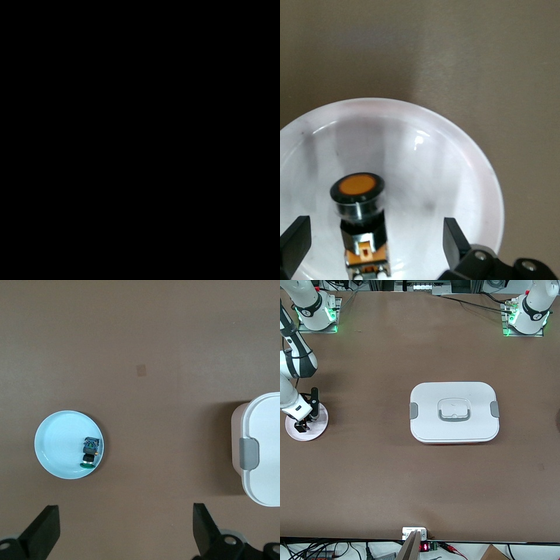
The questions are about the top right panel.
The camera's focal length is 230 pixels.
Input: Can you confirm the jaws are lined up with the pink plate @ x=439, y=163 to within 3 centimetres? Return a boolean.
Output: false
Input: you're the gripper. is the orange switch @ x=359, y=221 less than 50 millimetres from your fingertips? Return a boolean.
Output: true
